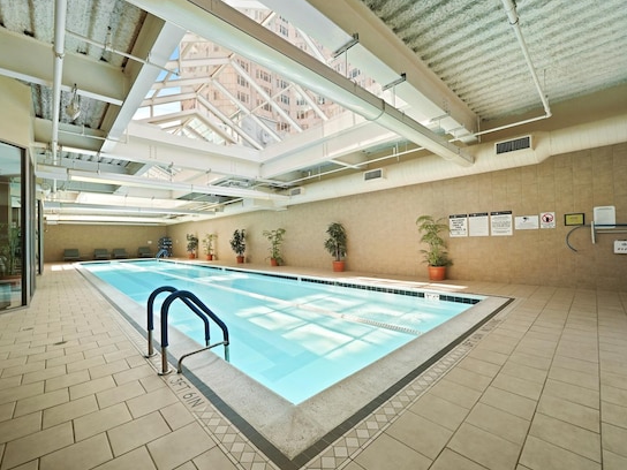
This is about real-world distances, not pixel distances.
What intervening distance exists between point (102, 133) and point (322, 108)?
13.1 feet

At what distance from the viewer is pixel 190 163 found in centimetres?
599

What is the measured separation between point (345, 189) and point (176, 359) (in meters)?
5.85

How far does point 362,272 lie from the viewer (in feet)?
26.5

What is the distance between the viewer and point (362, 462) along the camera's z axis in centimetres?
124

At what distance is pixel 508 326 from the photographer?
3072 millimetres

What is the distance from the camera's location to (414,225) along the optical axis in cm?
702

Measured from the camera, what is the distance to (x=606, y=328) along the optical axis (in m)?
2.95

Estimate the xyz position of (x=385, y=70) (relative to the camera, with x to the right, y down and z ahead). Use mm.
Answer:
(727, -1681, 2941)

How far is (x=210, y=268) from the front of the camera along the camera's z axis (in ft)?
37.7

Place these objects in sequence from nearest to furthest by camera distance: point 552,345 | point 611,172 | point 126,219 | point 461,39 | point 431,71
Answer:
1. point 552,345
2. point 461,39
3. point 431,71
4. point 611,172
5. point 126,219

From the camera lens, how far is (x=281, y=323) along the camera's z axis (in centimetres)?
441

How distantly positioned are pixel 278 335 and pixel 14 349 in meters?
2.71

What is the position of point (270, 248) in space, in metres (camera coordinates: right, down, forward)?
(-1.79, 0.54, 11.44)

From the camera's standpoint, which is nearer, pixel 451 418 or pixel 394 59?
pixel 451 418

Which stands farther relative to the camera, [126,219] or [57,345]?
[126,219]

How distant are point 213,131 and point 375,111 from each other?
5136 mm

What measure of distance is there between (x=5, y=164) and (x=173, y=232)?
16176 mm

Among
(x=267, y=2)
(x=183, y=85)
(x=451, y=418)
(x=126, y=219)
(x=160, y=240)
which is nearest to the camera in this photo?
(x=451, y=418)

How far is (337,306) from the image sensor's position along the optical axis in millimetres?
5124

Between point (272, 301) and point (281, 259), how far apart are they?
494 cm

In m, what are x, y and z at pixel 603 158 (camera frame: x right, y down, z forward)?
(4.68, -1.24, 4.77)

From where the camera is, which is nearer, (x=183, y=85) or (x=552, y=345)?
(x=552, y=345)
